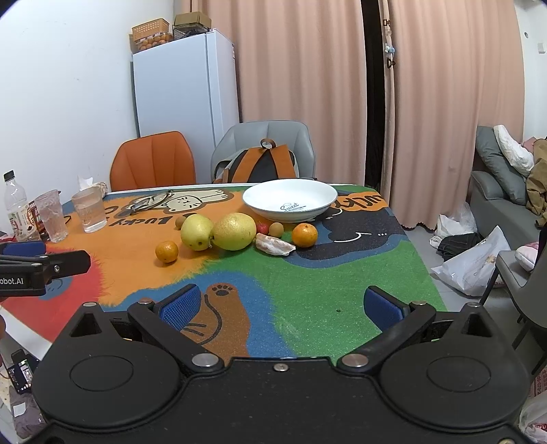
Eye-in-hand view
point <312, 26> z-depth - 133.3 cm.
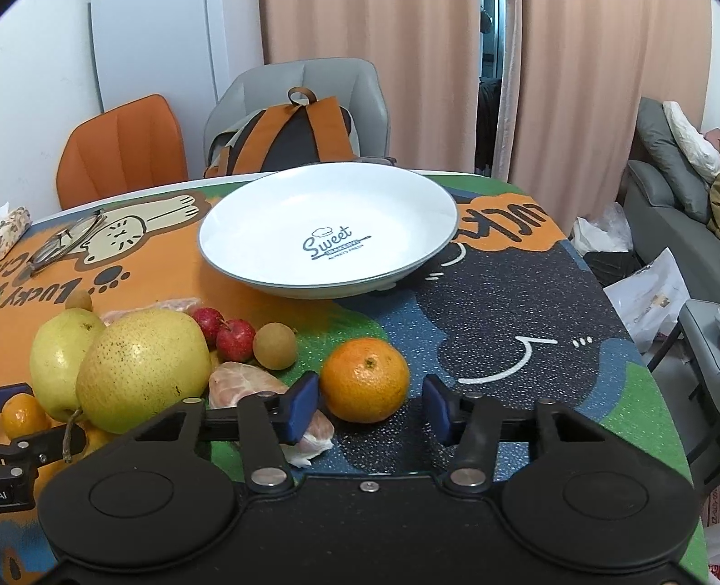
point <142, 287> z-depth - 25.9 cm.
